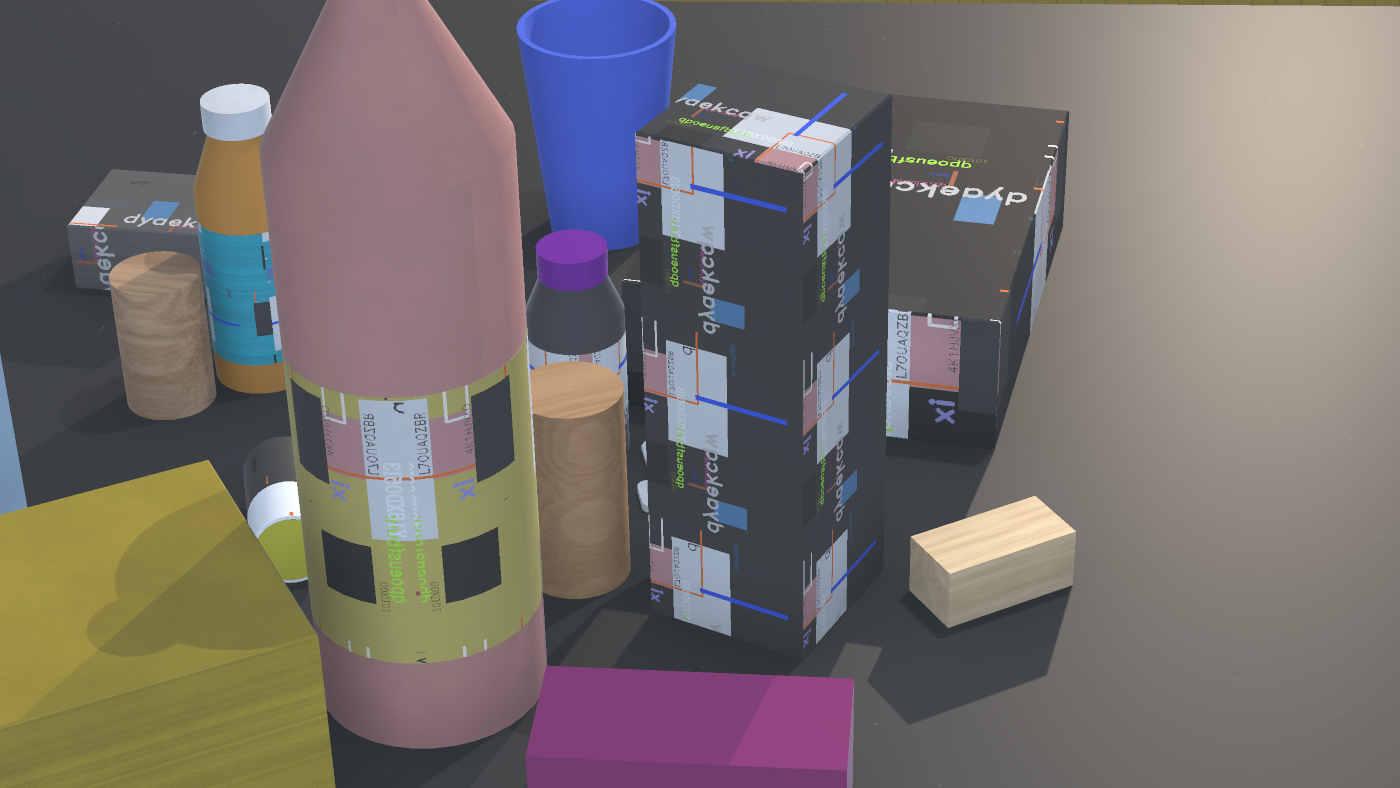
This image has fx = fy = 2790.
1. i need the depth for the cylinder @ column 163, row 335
around 48.2 inches
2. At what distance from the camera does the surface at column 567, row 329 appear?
around 46.0 inches
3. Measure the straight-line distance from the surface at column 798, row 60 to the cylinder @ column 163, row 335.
around 18.4 inches
